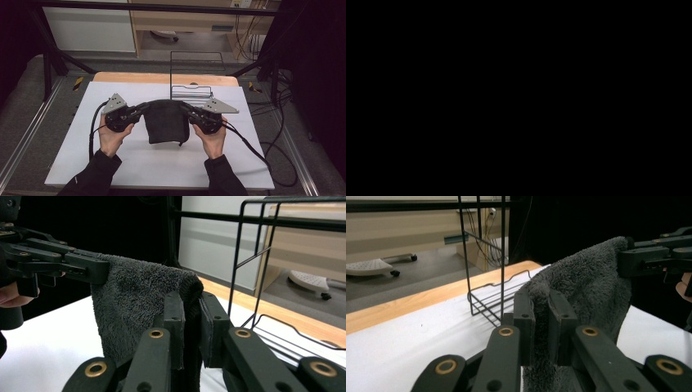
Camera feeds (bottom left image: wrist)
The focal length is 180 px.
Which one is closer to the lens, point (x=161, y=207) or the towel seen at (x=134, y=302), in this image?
towel seen at (x=134, y=302)
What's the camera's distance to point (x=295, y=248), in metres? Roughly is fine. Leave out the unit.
1.21
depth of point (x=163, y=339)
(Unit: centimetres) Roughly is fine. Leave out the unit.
7
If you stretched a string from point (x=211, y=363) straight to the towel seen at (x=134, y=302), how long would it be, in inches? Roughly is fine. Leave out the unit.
3
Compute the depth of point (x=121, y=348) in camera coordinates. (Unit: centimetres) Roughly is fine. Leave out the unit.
15
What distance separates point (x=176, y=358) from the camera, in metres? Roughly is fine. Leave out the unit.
0.08
